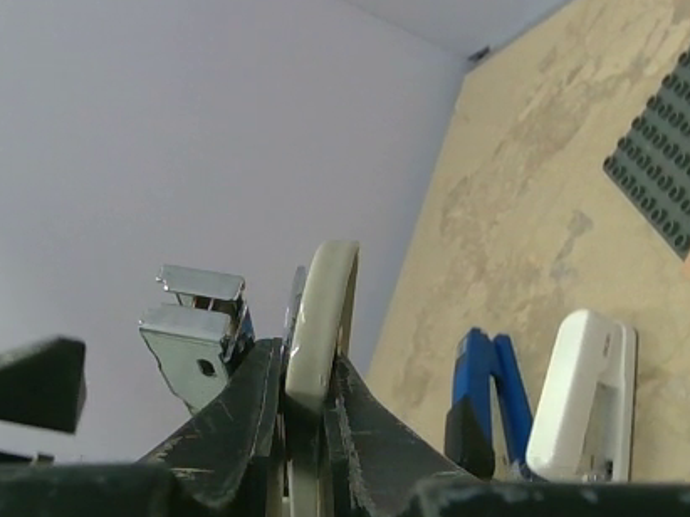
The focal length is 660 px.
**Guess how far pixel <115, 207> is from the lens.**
Around 78.3 cm.

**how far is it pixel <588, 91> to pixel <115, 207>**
Around 53.3 cm.

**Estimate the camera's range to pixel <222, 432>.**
Around 9.1 cm.

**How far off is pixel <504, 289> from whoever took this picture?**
Around 57.7 cm.

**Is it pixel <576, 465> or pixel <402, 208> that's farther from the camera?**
Pixel <402, 208>.

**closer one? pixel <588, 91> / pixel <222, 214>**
Pixel <588, 91>.

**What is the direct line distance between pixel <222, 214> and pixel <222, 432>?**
Around 74.6 cm.

